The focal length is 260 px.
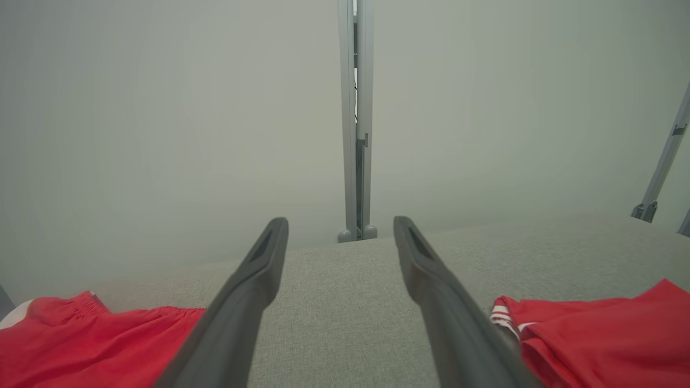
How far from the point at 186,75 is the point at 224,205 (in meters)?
0.297

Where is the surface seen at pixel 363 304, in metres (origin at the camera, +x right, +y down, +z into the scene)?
(0.020, 0.113, 0.304)

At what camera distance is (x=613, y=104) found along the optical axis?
714 millimetres

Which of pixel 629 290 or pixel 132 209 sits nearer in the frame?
pixel 629 290

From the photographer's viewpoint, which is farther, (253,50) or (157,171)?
(157,171)

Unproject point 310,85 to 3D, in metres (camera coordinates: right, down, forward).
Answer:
(-0.079, -0.269, 0.587)

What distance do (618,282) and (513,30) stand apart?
595 millimetres

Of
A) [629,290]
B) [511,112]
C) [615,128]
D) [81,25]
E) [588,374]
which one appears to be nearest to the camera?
[588,374]

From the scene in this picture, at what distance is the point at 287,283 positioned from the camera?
0.351 meters

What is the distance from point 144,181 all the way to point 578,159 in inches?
46.45

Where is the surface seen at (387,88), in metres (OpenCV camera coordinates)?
(0.099, -0.280, 0.625)

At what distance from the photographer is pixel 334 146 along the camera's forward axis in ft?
2.135

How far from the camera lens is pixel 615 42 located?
25.53 inches

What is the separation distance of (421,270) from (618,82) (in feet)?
3.342

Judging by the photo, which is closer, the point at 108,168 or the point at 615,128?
the point at 108,168

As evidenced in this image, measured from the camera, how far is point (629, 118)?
2.419 feet

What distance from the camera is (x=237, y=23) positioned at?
1.706ft

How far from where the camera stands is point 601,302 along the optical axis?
0.272 metres

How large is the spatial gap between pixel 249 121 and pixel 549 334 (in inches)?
24.32

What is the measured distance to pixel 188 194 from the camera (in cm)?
63.8

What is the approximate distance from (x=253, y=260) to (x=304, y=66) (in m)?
0.590

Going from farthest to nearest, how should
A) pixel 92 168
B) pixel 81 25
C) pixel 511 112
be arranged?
pixel 511 112 → pixel 92 168 → pixel 81 25

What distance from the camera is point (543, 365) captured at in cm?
19.7
